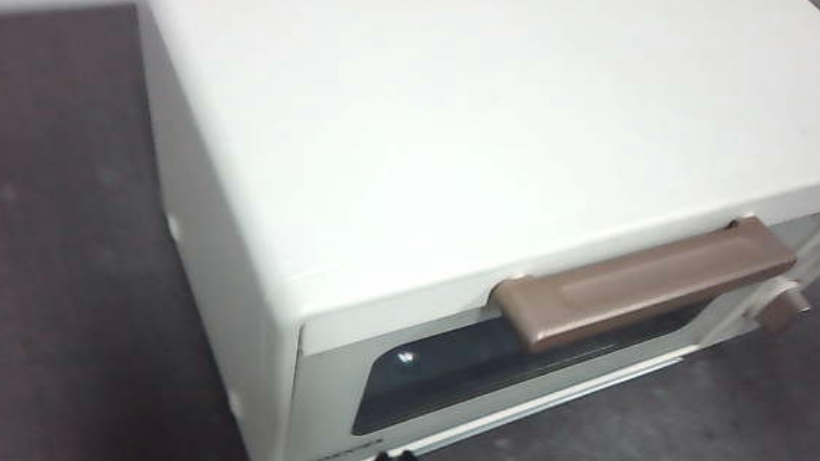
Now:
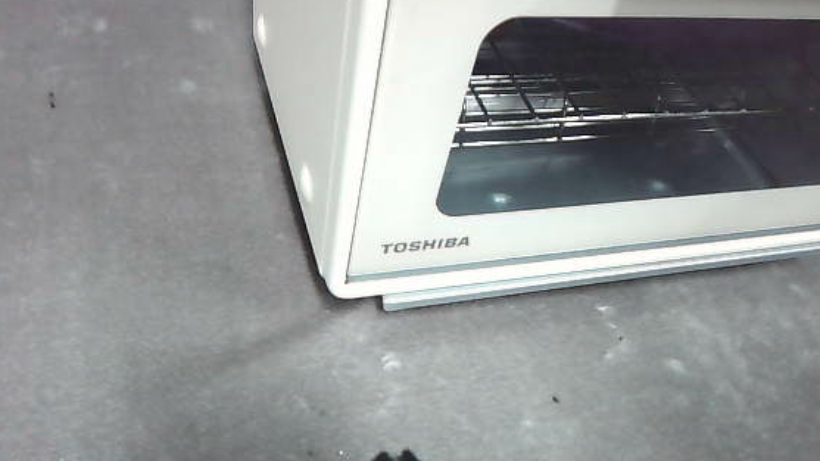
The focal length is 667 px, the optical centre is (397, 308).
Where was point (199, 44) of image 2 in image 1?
[110, 203]
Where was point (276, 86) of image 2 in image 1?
[195, 285]
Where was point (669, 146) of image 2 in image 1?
hidden
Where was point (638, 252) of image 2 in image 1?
[525, 404]
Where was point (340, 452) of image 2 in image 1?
out of view
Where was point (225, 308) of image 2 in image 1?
out of view
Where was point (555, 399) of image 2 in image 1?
out of view
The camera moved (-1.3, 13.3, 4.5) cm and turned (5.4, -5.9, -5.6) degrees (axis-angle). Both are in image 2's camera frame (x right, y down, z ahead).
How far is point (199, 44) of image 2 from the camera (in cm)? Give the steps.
Same point in image 1: (110, 203)
Lens distortion: small
Without the rotation = (110, 203) rotated by (-5.4, 5.9, 5.6) degrees = (199, 246)
Disparity in y = 246 - 44 = 202 px
Pixels from centre = 246 - 308 = -62 px
Depth = (focal length * move down - pixels from centre * move ahead) / disparity = (667 * 13.3 - (-62) * 4.5) / 202 = (8871.1 - (-279)) / 202 = 9150.1 / 202 = 45.3 cm
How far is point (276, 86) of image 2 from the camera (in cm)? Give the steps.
Same point in image 1: (195, 285)
Lens distortion: small
Without the rotation = (195, 285) rotated by (-5.4, 5.9, 5.6) degrees = (268, 332)
Disparity in y = 332 - 86 = 246 px
Pixels from centre = 332 - 308 = 24 px
Depth = (focal length * move down - pixels from centre * move ahead) / disparity = (667 * 13.3 - 24 * 4.5) / 246 = (8871.1 - 108) / 246 = 8763.1 / 246 = 35.6 cm
